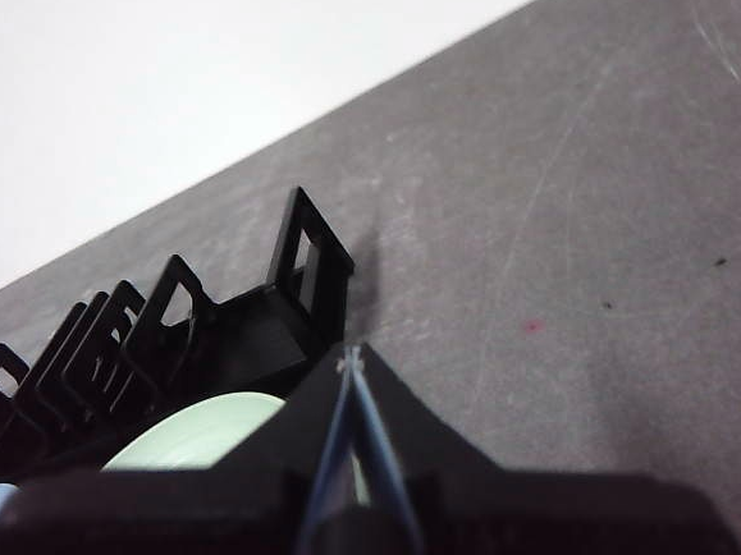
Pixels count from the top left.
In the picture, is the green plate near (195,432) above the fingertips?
No.
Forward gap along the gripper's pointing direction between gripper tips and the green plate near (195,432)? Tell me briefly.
Approx. 0.136 meters.
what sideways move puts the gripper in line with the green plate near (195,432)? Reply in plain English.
0.083 meters left to line up with the green plate near (195,432).
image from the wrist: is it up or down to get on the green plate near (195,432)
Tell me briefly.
Camera frame says down.
